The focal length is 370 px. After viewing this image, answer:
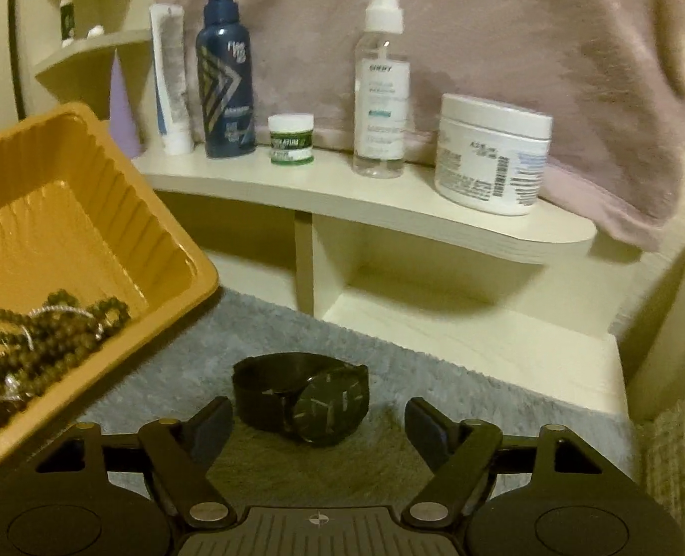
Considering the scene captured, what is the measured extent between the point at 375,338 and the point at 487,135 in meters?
0.14

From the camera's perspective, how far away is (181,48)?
252 millimetres

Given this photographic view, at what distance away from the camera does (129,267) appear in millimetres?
259

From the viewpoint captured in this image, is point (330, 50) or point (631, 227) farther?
point (330, 50)

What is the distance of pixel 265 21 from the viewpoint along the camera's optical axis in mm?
232

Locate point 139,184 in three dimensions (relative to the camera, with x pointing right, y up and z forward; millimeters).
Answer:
(-145, 71, 236)

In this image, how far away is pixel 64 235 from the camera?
0.24 metres

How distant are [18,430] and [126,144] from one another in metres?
0.27

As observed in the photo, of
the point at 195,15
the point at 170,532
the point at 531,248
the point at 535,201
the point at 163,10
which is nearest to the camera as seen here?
the point at 170,532

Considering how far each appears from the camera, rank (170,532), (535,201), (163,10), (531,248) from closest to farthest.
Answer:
1. (170,532)
2. (531,248)
3. (535,201)
4. (163,10)

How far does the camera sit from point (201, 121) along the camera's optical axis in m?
0.28

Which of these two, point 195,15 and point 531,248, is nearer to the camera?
point 531,248

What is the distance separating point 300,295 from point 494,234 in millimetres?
135

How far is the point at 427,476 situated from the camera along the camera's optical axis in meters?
0.16

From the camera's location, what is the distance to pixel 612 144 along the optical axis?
0.584 ft

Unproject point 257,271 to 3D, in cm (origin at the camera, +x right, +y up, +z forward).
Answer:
(-7.3, 0.6, 31.7)

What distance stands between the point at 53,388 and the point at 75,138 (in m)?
0.20

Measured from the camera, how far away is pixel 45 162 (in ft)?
0.76

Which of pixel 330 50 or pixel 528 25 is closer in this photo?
pixel 528 25

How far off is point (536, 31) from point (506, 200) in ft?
0.38

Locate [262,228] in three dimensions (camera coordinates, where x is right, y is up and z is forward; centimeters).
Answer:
(-7.5, 4.7, 34.4)

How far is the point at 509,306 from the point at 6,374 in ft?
1.22

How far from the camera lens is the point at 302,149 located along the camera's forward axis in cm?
24.1
